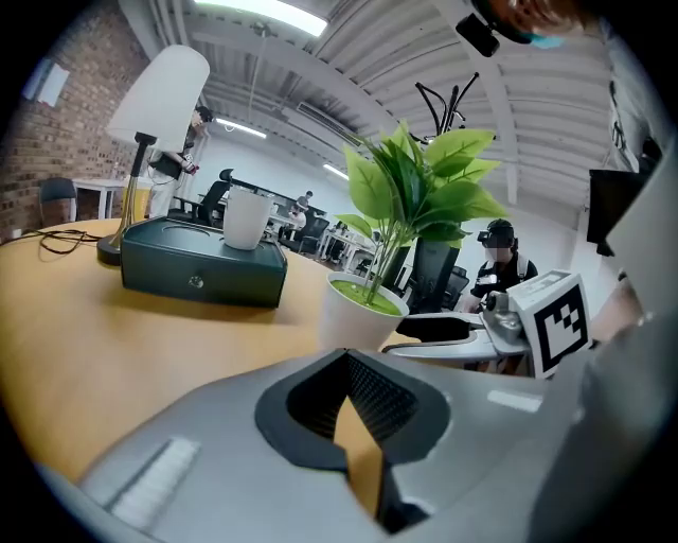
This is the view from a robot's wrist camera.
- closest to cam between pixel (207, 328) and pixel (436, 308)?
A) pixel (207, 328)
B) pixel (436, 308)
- A
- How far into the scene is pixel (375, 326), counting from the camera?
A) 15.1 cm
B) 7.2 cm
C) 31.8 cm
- A
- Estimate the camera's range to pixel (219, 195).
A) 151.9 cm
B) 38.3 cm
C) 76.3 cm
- A
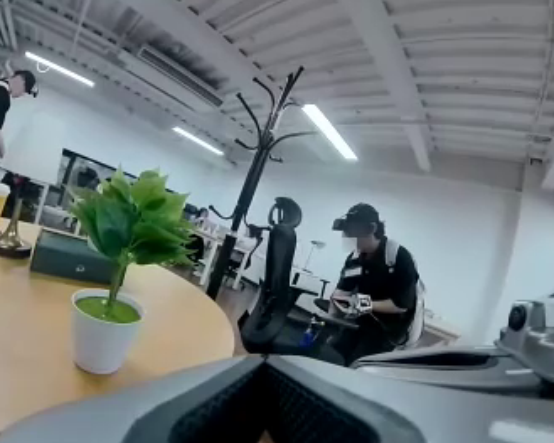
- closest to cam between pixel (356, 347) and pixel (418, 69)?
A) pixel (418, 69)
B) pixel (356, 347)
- B
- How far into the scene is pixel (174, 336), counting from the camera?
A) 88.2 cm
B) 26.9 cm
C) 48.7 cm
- C
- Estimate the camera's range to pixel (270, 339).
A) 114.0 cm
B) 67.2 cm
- A
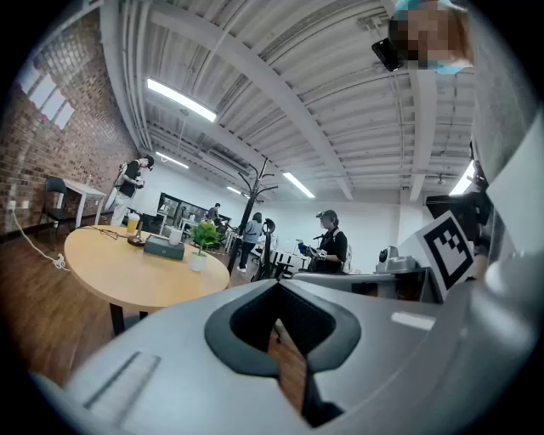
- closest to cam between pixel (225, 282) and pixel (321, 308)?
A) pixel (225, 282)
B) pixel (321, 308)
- B
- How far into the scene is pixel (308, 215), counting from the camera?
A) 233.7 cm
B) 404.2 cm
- B
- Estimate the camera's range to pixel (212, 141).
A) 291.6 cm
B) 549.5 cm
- A
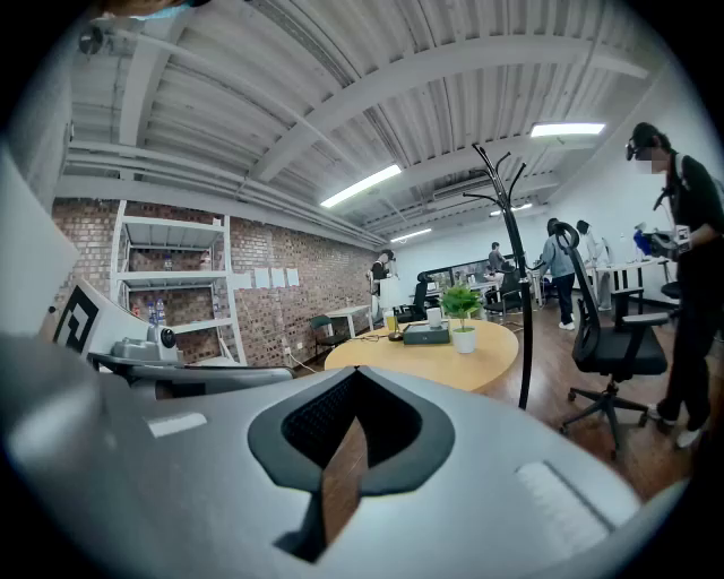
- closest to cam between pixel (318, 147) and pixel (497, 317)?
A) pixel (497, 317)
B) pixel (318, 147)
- B
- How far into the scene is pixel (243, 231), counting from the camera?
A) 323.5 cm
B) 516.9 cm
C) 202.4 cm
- C
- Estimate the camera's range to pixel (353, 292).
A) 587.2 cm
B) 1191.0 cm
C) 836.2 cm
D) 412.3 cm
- D
